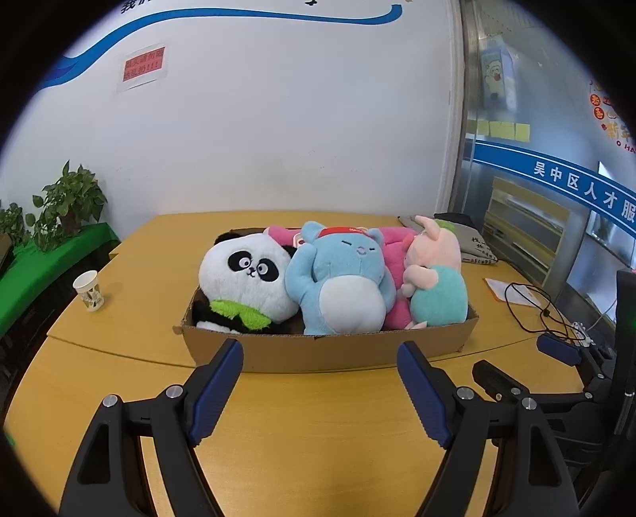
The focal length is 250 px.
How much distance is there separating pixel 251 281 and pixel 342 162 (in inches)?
29.98

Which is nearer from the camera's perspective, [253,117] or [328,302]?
[328,302]

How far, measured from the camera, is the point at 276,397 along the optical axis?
286mm

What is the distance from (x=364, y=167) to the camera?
915 millimetres

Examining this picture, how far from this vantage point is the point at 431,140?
862mm

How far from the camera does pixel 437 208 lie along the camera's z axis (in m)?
1.03

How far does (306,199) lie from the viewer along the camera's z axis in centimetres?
96.7

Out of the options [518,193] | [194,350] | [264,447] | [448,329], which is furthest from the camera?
[518,193]

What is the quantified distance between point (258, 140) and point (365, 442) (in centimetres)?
96.3

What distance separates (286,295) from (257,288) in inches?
1.62

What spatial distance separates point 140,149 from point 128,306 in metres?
0.79

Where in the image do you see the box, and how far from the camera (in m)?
[338,352], 0.302 m

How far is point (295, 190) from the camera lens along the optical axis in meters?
0.94

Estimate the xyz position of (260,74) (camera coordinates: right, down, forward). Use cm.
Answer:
(-22.2, -75.6, 67.1)

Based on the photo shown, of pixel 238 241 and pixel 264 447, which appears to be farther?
pixel 238 241

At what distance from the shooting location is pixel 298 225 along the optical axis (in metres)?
0.83

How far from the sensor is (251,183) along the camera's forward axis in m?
0.91

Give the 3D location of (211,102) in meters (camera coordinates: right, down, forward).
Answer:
(-0.416, -0.667, 0.702)
